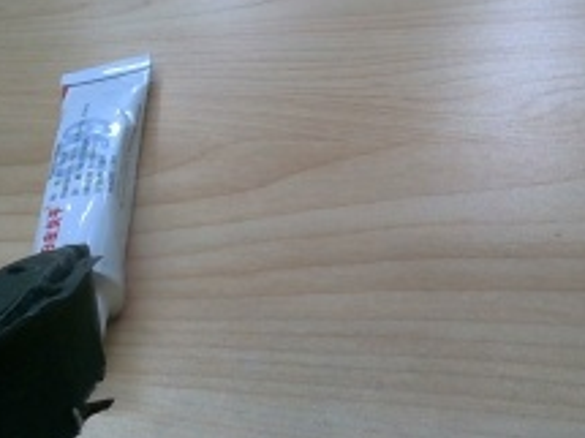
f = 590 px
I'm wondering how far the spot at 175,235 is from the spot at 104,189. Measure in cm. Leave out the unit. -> 2.2
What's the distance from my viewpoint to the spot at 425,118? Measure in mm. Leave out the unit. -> 183
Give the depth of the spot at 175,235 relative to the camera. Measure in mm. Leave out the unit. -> 168
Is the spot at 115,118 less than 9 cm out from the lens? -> no
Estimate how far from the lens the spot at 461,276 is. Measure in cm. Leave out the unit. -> 14.0
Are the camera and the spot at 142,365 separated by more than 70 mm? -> yes
